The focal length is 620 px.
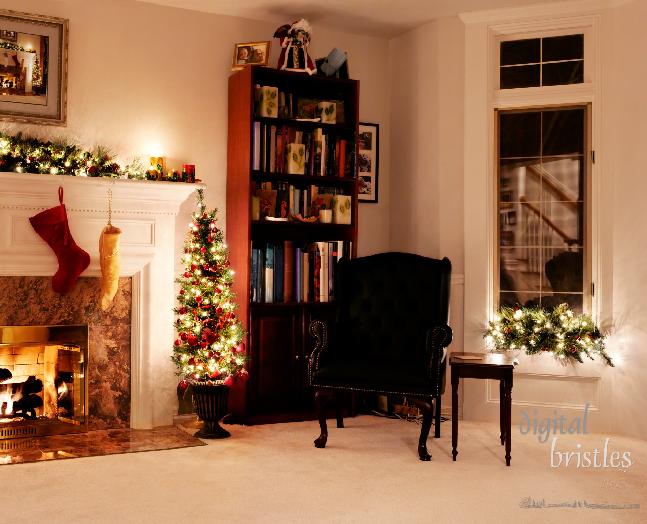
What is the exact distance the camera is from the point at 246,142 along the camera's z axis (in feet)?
13.1

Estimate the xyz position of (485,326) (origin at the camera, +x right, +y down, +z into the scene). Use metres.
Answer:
(1.10, 0.43, 4.21)

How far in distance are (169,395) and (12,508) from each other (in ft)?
4.76

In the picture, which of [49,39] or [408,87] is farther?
[408,87]

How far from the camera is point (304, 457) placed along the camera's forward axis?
3285 mm

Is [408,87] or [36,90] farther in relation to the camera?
[408,87]

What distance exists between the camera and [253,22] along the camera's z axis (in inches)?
171

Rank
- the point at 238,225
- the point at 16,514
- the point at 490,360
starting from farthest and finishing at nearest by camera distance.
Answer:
the point at 238,225 > the point at 490,360 > the point at 16,514

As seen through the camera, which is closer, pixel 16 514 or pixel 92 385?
pixel 16 514

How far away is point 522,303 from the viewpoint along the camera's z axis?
421 cm

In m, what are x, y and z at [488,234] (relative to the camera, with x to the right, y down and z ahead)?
(1.13, -0.19, 4.25)

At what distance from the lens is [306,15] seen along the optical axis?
4332 mm

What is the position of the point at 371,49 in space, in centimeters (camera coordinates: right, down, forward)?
(37, -163, 475)

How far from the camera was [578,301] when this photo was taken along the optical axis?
4105mm

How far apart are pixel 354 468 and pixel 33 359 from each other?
1.99m

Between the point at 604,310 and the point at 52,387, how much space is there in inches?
136

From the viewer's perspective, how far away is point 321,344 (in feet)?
11.8

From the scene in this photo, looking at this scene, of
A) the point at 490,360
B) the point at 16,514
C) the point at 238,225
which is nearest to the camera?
the point at 16,514

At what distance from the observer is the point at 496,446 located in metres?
3.53

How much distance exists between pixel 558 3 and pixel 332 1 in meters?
1.49

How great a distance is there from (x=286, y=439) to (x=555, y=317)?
1.89 metres

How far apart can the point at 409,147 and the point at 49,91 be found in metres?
2.47

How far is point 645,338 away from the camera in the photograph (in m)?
3.84
